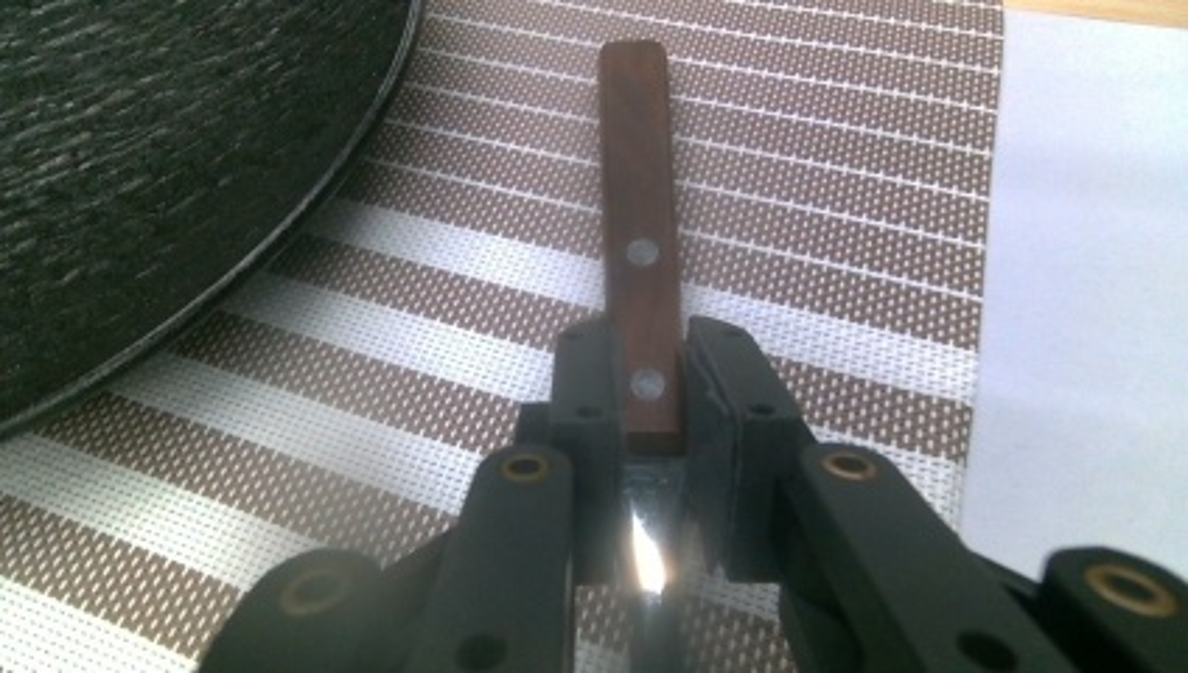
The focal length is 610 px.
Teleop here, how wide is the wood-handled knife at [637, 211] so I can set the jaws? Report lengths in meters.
about 0.012 meters

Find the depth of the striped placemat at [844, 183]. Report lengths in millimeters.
about 127 millimeters

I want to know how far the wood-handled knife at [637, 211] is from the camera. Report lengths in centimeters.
about 10.3 centimeters

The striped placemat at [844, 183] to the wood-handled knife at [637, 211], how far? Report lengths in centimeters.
about 5.2 centimeters

